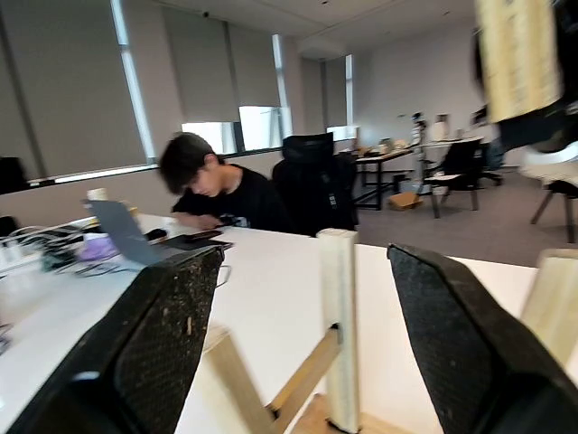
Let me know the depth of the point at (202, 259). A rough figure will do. 9 cm, roughly.
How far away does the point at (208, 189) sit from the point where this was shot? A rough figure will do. About 95 cm from the camera.
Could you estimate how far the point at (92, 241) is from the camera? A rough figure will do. Close to 84 cm.
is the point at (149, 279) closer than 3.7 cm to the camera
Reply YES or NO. NO.
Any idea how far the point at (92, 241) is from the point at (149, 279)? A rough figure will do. About 97 cm, straight-line.
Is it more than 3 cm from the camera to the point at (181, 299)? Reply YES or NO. YES.
